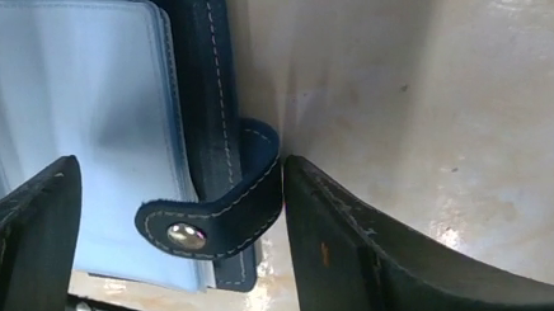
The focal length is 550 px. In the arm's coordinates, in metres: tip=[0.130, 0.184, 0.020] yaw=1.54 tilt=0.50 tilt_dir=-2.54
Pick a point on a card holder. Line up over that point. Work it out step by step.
Card holder: at (210, 229)
Going straight down, the gripper lands at: (182, 165)
Error right in the picture ≈ 0.014 m
Error up in the picture ≈ -0.003 m
Picture right, in the arm's axes = (cos(yaw), sin(yaw)) = (cos(1.54), sin(1.54)) = (0.031, 1.000)
Picture up, in the arm's axes = (-sin(yaw), cos(yaw)) = (-1.000, 0.031)
Move = error right × picture right + error up × picture up = 0.014 × (0.031, 1.000) + (-0.003) × (-1.000, 0.031) = (0.003, 0.014) m
New position = tip + move = (0.130, 0.184) + (0.003, 0.014) = (0.133, 0.198) m
Distance to move = √(0.003² + 0.014²) = 0.014 m
Lined up to begin with (within 0.02 m)? 0.014 < 0.02, so yes
